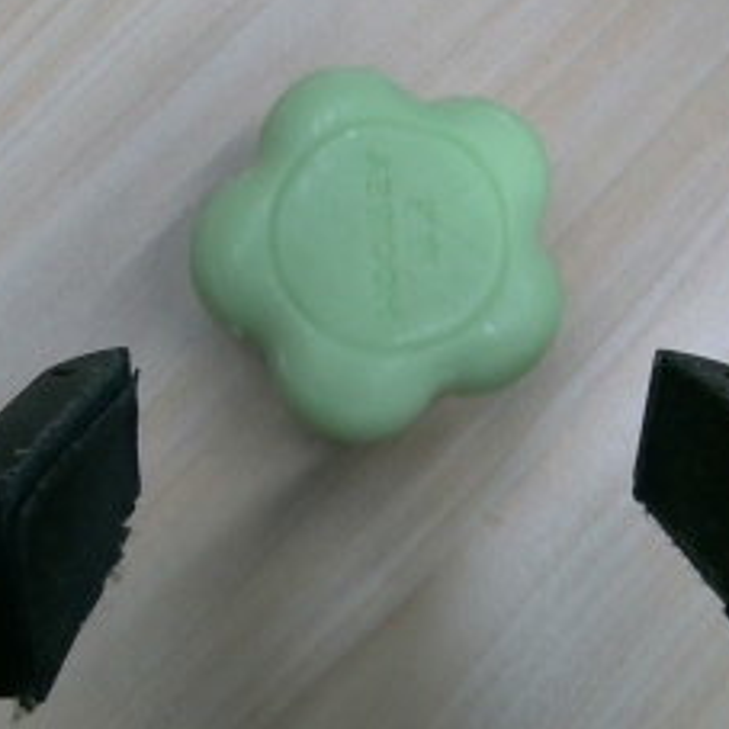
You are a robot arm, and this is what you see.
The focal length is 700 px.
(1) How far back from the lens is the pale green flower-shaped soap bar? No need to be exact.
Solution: around 11 centimeters
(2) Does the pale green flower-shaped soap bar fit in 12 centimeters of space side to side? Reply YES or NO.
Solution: YES
